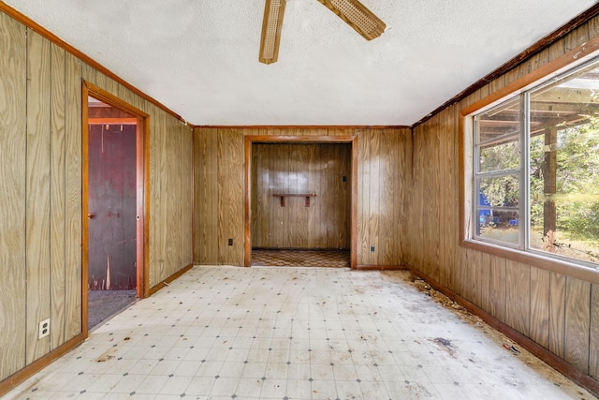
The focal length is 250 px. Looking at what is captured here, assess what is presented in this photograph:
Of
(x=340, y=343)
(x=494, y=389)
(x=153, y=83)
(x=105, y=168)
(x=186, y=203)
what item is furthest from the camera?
(x=186, y=203)

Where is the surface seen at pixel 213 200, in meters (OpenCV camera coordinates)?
(-1.49, 0.00, 4.31)

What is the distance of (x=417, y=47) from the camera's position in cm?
191

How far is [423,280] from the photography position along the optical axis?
3.63m

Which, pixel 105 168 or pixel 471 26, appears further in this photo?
pixel 105 168

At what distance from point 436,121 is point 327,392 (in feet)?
11.1

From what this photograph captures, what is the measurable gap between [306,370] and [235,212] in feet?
9.69

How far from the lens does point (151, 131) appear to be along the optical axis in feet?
10.3

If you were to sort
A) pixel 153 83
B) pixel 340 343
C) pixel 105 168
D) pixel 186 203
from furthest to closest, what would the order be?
1. pixel 186 203
2. pixel 105 168
3. pixel 153 83
4. pixel 340 343

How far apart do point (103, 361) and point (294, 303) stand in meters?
1.76

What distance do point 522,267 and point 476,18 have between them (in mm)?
1946

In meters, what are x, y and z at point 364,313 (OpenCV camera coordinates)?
(0.70, 1.21, 2.65)

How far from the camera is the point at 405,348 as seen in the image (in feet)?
6.66

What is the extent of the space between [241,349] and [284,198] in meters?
3.98

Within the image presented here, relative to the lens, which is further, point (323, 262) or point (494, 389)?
point (323, 262)

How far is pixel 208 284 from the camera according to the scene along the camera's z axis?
11.4ft

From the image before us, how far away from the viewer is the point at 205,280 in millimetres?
3621

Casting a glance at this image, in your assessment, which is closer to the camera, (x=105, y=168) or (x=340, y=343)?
(x=340, y=343)

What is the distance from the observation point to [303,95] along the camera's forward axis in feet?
9.40

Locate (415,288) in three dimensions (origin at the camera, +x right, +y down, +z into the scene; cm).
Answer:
(155, 120, 333)

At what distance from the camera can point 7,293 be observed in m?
1.56

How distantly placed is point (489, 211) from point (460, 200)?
314 millimetres

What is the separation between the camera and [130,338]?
7.09 ft
